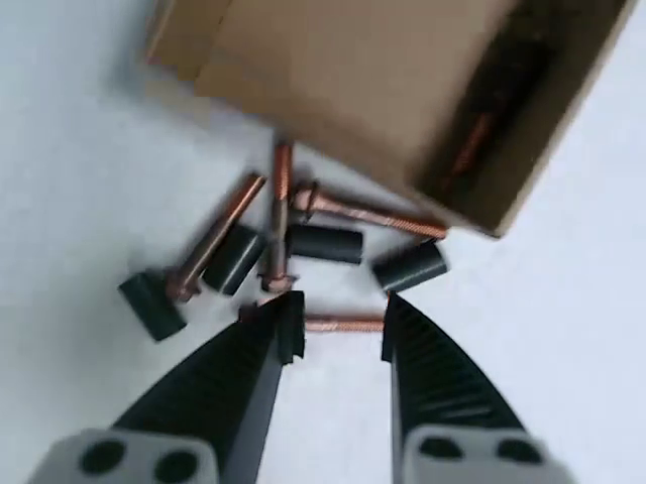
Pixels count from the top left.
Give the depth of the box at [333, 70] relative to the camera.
214 mm
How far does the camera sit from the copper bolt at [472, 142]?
211 mm
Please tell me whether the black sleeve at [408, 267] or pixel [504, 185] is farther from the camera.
The black sleeve at [408, 267]
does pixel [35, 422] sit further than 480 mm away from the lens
Nope
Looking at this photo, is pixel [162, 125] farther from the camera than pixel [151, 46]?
Yep
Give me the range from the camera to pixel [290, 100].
215 mm
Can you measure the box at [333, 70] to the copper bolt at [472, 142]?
73 mm
